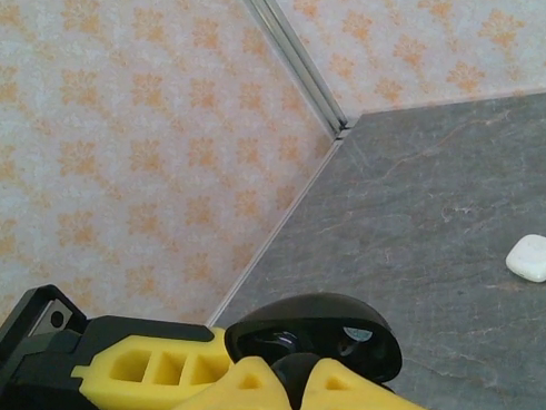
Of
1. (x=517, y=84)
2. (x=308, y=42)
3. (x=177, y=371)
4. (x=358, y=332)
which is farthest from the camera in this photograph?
(x=308, y=42)

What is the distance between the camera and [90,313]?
2.062ft

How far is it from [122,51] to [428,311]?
537 millimetres

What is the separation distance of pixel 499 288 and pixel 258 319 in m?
0.387

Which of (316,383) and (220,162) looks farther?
(220,162)

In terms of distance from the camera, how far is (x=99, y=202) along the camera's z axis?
0.629 metres

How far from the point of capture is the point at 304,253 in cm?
64.1

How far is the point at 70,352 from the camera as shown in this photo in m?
0.129

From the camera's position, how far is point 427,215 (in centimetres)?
54.4

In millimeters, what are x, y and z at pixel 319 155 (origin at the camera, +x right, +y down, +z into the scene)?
(96, -100, 887)

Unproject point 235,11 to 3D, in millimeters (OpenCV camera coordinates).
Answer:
(-63, -324, 748)

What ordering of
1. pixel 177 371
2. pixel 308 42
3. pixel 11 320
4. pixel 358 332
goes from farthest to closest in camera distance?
pixel 308 42 → pixel 11 320 → pixel 177 371 → pixel 358 332

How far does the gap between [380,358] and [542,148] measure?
51.8cm

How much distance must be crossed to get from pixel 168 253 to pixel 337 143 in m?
0.371

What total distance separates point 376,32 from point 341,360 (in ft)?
2.220

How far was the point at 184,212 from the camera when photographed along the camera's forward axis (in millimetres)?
711

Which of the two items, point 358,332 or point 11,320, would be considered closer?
point 358,332

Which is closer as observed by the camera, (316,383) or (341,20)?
(316,383)

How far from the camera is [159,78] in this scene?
0.674 m

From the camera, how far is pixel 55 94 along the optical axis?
0.588 m

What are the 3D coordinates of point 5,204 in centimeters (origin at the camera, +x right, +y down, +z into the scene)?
(-33.3, 0.0, 55.9)

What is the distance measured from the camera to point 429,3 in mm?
598

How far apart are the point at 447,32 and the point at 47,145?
569mm
